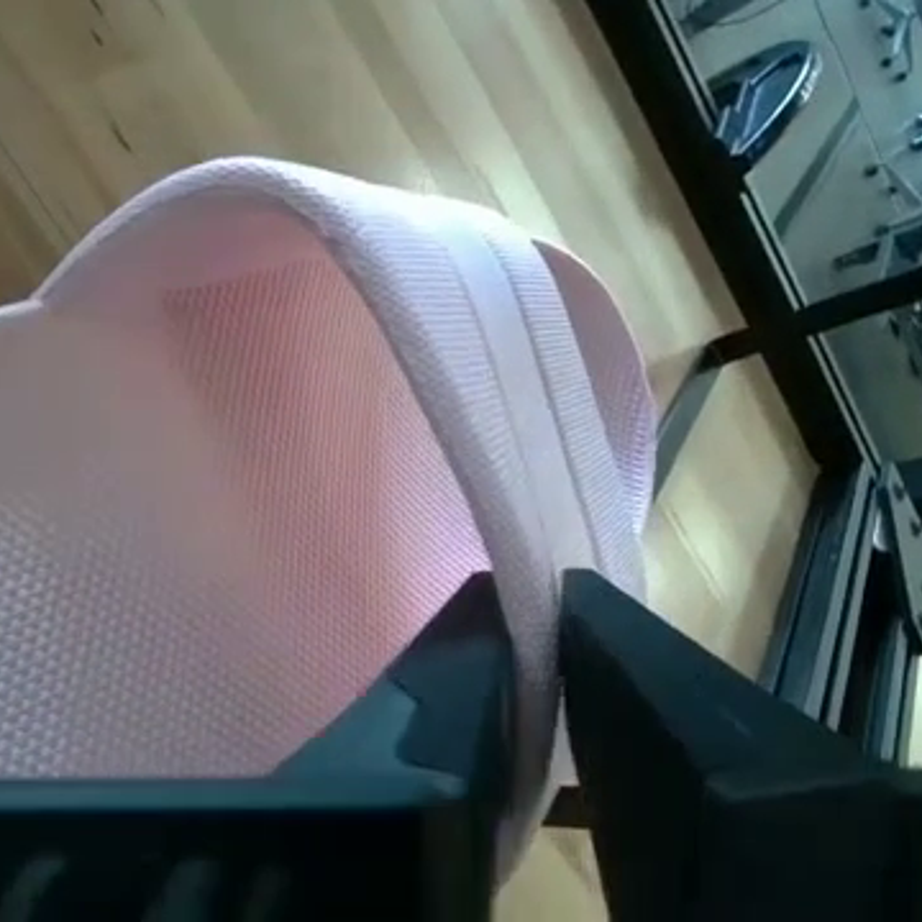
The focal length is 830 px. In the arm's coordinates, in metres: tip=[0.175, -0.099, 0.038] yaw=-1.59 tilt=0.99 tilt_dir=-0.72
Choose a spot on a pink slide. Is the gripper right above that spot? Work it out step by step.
Pink slide: pixel (52, 539)
Spot straight below the gripper: (333, 639)
Offset right in the picture ≈ -0.045 m
Offset up in the picture ≈ 0.010 m
Picture right, in the arm's axes = (cos(yaw), sin(yaw)) = (cos(-1.59), sin(-1.59)) = (-0.019, -1.000)
Picture up, in the arm's axes = (-sin(yaw), cos(yaw)) = (1.000, -0.019)
Move = offset right × picture right + offset up × picture up = -0.045 × (-0.019, -1.000) + 0.010 × (1.000, -0.019) = (0.011, 0.045) m
New position = tip + move = (0.175, -0.099) + (0.011, 0.045) = (0.186, -0.054) m
Length of the move = √(0.011² + 0.045²) = 0.046 m
Lined up (within 0.02 m)? 0.046 ≥ 0.02, so no
